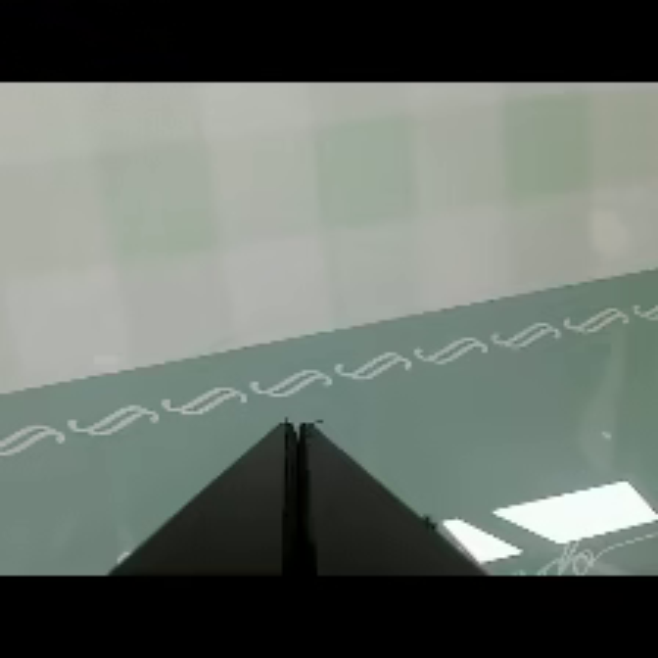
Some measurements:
depth reading for the surface at 107,477 = 0.27 m
the surface at 107,277 distance to camera = 0.26 m
camera range to the surface at 492,242 = 0.29 m
camera range to the surface at 591,377 = 0.32 m
camera-nearest of the surface at 630,377 and the surface at 195,298 = The surface at 195,298
